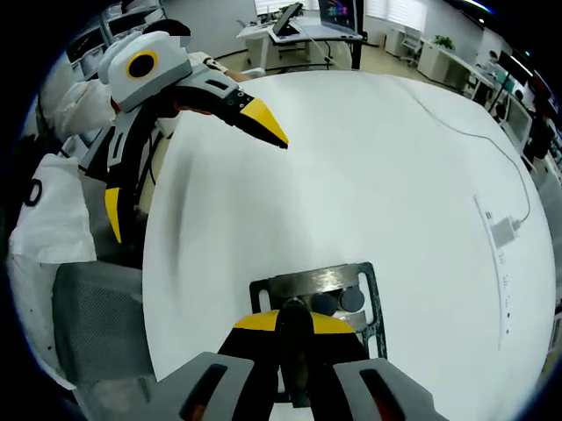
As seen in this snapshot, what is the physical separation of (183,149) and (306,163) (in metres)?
0.24

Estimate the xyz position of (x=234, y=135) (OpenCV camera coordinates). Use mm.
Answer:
(-96, -152, 294)

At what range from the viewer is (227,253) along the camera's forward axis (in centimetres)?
21.3

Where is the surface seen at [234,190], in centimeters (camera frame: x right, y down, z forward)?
(-7.5, -4.3, 24.7)

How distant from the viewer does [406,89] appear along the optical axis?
1.105 ft

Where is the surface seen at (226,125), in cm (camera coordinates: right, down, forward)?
(-11.8, -18.4, 31.0)

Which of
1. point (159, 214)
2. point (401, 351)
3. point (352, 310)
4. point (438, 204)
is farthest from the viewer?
point (159, 214)

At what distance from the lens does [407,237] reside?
0.651 feet

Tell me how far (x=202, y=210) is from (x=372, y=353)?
0.28m

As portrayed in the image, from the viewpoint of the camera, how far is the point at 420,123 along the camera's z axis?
27.7 centimetres

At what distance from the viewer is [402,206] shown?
0.703 feet

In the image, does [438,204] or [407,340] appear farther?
[438,204]

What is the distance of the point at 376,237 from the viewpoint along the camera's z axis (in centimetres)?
20.3

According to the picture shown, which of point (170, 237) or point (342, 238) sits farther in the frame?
point (170, 237)

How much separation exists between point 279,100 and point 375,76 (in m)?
0.31

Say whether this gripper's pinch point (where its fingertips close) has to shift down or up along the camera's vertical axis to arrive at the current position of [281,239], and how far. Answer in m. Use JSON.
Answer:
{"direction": "up", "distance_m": 0.041}

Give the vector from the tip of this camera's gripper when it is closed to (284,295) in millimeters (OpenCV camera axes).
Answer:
(-8, -1, 20)

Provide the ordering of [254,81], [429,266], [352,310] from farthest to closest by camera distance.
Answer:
[254,81], [429,266], [352,310]

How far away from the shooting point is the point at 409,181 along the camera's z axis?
8.96 inches

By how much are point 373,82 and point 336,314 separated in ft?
1.70

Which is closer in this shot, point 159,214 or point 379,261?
point 379,261

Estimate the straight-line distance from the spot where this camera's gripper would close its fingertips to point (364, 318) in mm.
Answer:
64

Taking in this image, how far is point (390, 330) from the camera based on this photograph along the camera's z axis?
0.16 metres

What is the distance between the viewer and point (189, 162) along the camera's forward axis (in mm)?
283

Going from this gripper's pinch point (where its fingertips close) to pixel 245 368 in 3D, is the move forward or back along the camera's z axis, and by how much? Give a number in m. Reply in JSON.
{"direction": "back", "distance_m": 0.074}

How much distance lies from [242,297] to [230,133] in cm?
27.2

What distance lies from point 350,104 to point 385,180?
0.626 feet
